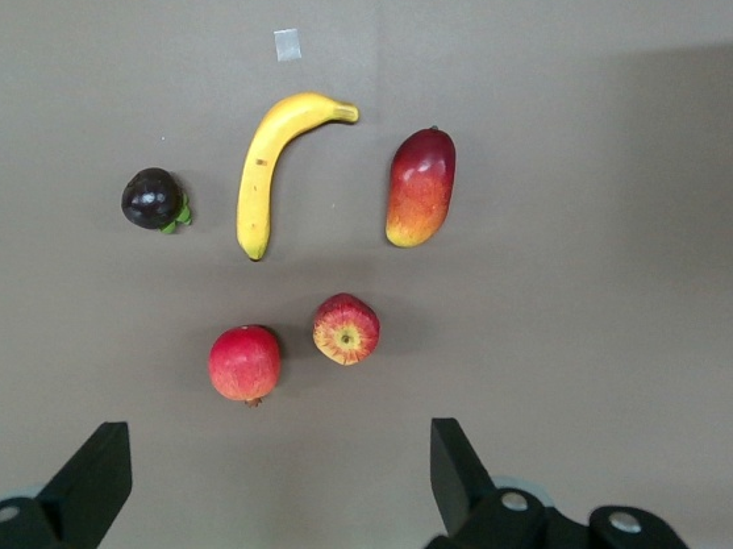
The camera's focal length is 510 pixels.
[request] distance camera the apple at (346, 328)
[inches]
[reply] approx. 20.3 inches
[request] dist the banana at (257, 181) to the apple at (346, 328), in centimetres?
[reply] approx. 17.3 centimetres
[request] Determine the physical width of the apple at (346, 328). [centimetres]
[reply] approx. 7.0 centimetres
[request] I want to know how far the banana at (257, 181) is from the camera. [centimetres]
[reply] approx. 51.3 centimetres
